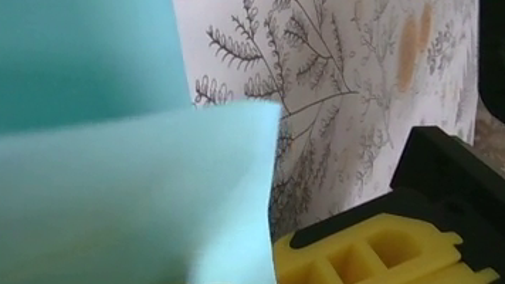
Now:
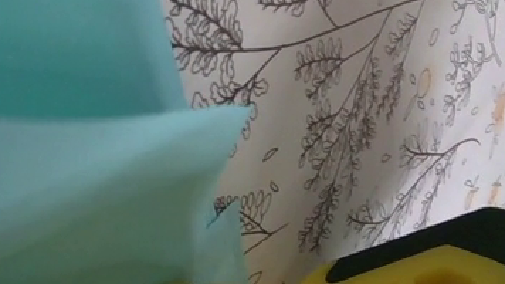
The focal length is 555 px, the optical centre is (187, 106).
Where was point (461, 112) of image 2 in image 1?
[367, 186]
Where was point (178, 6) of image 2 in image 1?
[199, 95]
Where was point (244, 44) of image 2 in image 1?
hidden
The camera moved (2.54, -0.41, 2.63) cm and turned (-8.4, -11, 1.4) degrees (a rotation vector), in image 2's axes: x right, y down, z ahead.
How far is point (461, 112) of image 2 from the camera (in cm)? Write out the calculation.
Match in image 1: (367, 186)
Lens distortion: small
Corrected for the turn = (367, 186) rotated by (8.4, 11, -1.4) degrees = (493, 101)
Disparity in x = 493 - 461 = 32 px
Pixels from centre = 493 - 187 = 306 px
Depth = (focal length · move right - pixels from centre · move ahead) / disparity = (555 · 2.54 - 306 · 2.63) / 32 = (1409.7 - 804.78) / 32 = 604.92 / 32 = 18.9 cm
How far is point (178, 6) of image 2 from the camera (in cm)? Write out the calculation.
Match in image 1: (199, 95)
Lens distortion: small
Corrected for the turn = (199, 95) rotated by (8.4, 11, -1.4) degrees = (307, 10)
Disparity in x = 307 - 178 = 129 px
Pixels from centre = 307 - 187 = 120 px
Depth = (focal length · move right - pixels from centre · move ahead) / disparity = (555 · 2.54 - 120 · 2.63) / 129 = (1409.7 - 315.6) / 129 = 1094.1 / 129 = 8.5 cm
